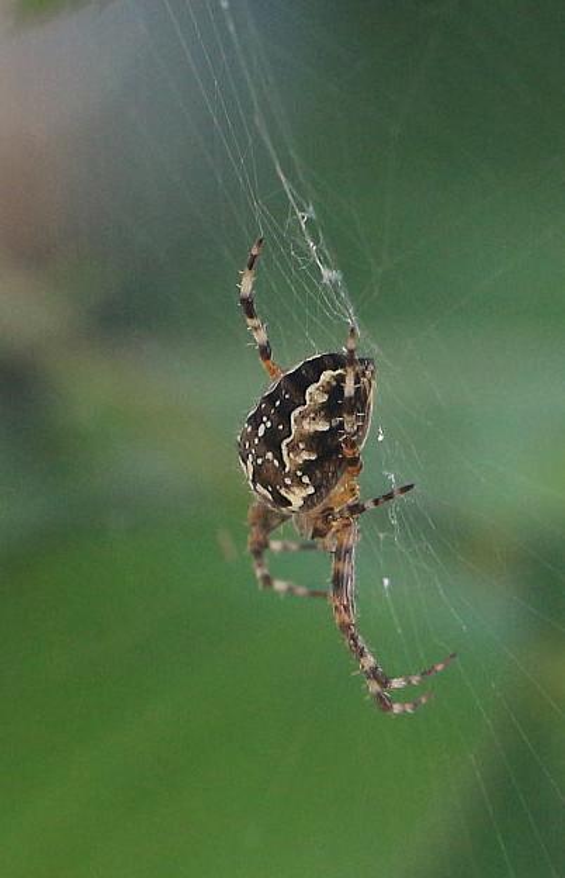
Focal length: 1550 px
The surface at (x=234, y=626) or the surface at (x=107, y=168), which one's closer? The surface at (x=234, y=626)
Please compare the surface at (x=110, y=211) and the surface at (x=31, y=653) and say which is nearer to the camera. The surface at (x=31, y=653)
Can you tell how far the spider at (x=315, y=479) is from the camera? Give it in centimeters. 10.2 cm
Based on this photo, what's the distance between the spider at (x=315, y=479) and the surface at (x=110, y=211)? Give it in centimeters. 5.3 cm
